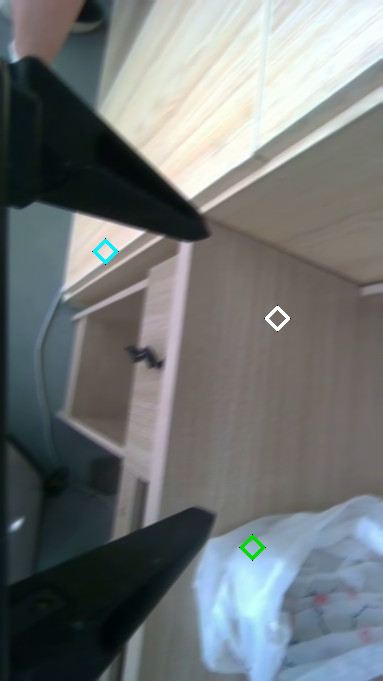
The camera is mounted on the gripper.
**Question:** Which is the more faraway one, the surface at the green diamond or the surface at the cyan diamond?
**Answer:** The surface at the cyan diamond sits farther back.

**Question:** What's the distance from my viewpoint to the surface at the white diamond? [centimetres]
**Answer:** The surface at the white diamond sits about 45.8 cm away.

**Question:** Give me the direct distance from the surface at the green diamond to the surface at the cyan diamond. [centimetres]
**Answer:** Estimated: 51.6 cm.

